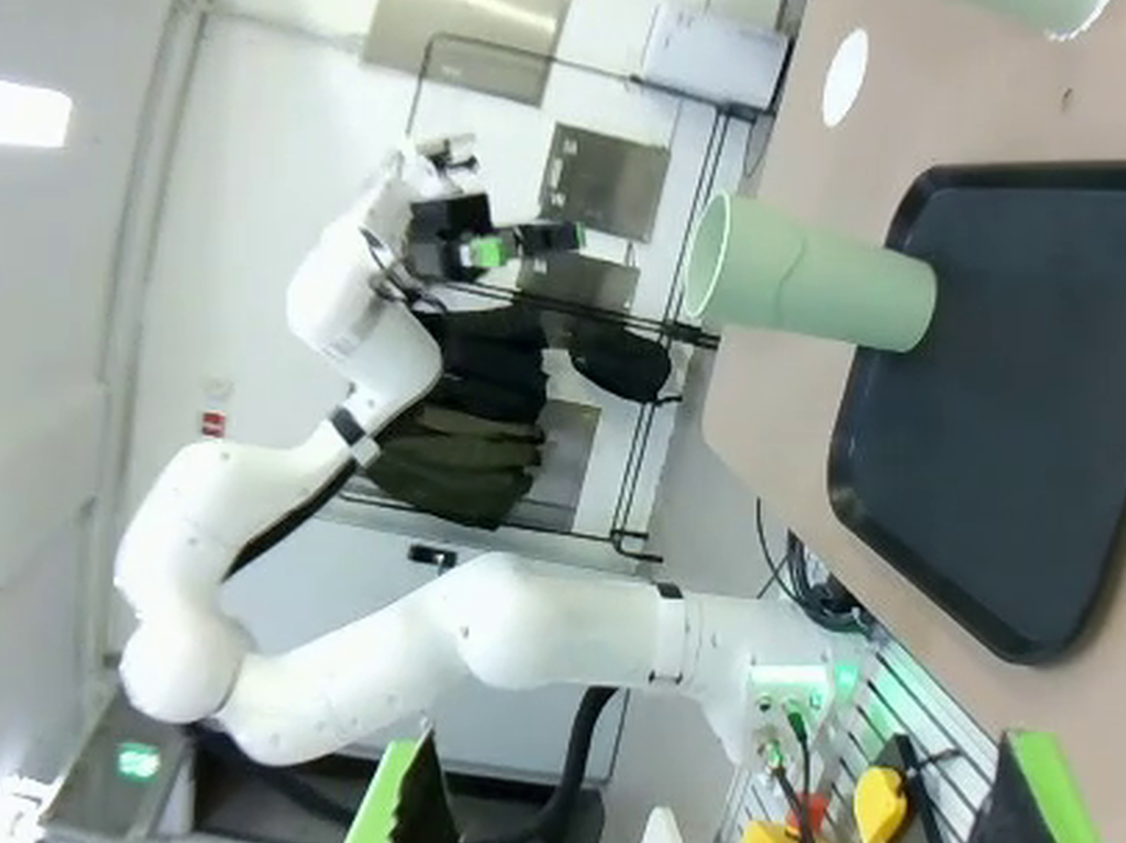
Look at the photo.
Prompt: Considering the location of the black tray at 988,445, what displacement along the camera's left/right, up/down and forward/back would the pale green cup at 761,270 need to reach it?
(A) 13 centimetres left, 11 centimetres down and 4 centimetres back
(B) 13 centimetres right, 11 centimetres up and 4 centimetres back
(C) 13 centimetres right, 11 centimetres down and 4 centimetres back
(D) 13 centimetres left, 11 centimetres up and 4 centimetres back
Response: (C) 13 centimetres right, 11 centimetres down and 4 centimetres back

Prompt: Is the pale green cup at 761,270 narrow enough to fit between gripper fingers that open to 20 centimetres?
(A) No
(B) Yes
Response: (B) Yes

